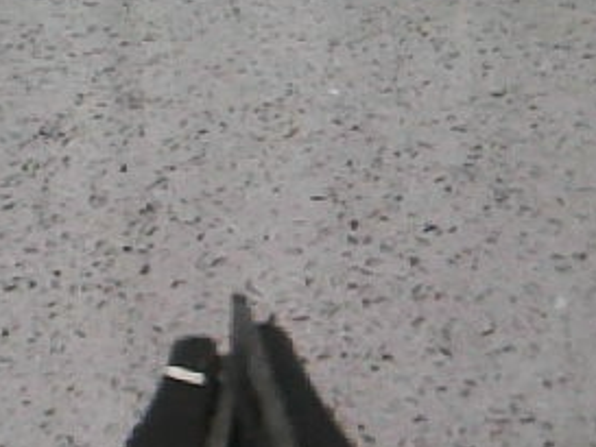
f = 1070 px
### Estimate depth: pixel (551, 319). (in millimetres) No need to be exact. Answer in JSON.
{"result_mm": 199}

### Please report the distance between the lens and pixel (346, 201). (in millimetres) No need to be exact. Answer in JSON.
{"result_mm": 222}

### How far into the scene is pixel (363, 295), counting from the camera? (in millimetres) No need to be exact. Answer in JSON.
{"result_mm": 201}

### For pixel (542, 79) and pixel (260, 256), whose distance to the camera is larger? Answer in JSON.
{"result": "pixel (542, 79)"}

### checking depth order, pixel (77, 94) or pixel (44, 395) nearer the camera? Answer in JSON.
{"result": "pixel (44, 395)"}

